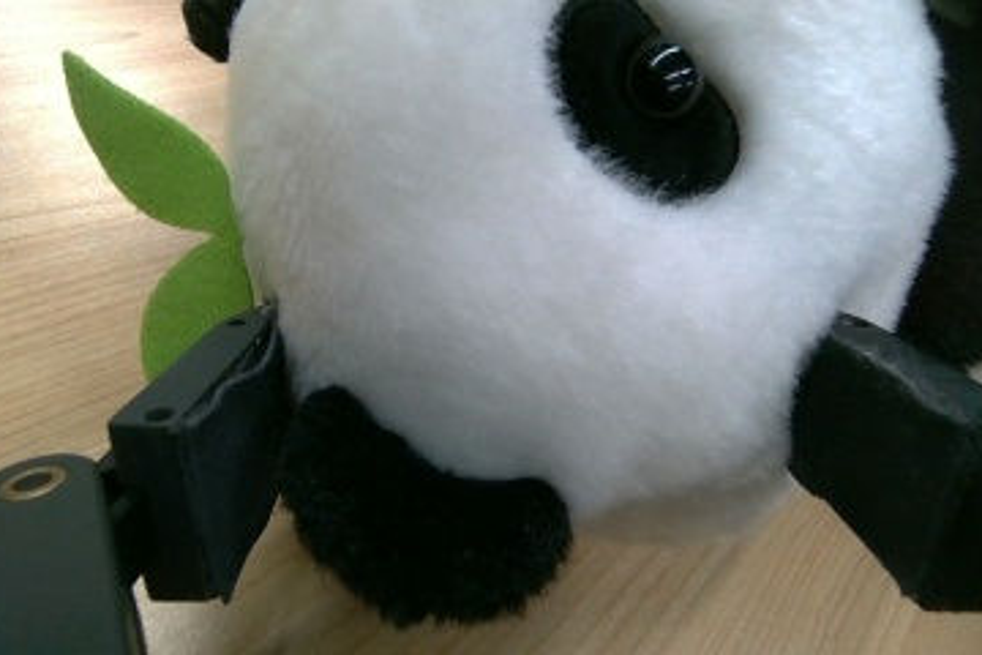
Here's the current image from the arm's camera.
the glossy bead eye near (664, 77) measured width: 10 mm.
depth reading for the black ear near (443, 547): 78 mm.
